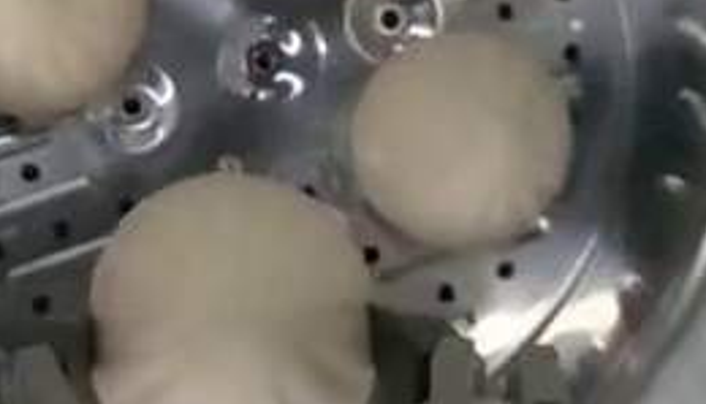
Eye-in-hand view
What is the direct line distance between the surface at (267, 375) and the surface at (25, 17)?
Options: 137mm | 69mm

137mm

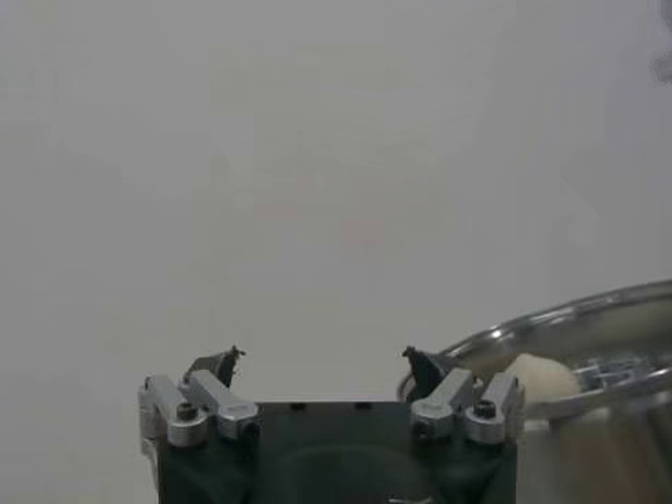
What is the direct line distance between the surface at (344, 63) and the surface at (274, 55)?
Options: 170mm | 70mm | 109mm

109mm

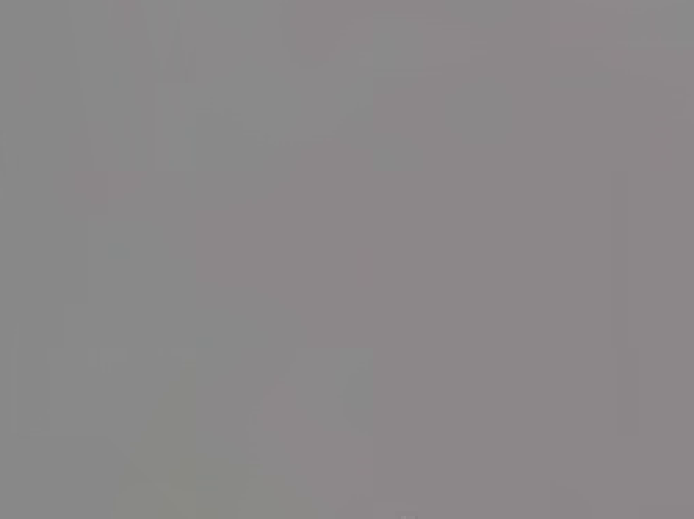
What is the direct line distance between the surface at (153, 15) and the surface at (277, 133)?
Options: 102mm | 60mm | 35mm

102mm

